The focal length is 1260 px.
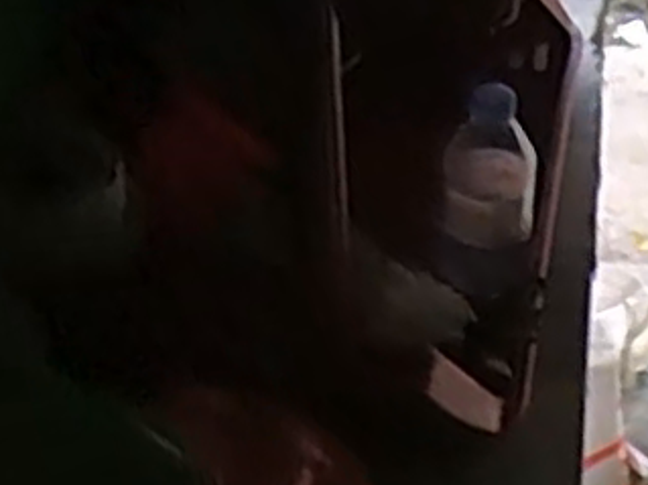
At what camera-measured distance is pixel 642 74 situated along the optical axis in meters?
2.754

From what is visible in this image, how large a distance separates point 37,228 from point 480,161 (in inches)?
10.46

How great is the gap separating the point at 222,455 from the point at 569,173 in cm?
39.1

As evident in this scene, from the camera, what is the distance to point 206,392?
0.630m

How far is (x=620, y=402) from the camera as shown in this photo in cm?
172.4

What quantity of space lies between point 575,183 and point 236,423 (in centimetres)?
36.7

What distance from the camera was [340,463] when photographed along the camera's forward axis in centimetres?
62.5

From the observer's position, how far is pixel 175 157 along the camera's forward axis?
0.840 metres

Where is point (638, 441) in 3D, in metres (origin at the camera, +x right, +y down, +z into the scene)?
(0.423, 0.269, 1.678)

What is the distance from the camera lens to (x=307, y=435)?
0.632m

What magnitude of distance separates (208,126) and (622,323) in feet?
3.334

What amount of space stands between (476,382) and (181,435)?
0.162m

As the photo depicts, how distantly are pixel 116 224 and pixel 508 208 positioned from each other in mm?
229

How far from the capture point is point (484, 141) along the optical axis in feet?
2.569

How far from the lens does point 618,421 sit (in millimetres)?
1705

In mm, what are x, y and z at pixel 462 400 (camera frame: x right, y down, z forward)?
(72, 82, 655)

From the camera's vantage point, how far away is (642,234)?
2.311 m

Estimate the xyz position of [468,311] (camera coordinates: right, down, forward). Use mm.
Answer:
(85, 41, 742)
